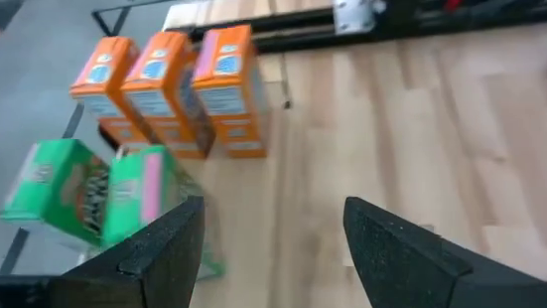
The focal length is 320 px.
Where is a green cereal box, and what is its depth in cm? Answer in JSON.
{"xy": [57, 199], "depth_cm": 25.0}
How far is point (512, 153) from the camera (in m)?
0.342
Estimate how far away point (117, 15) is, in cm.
242.4
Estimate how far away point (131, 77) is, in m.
0.289
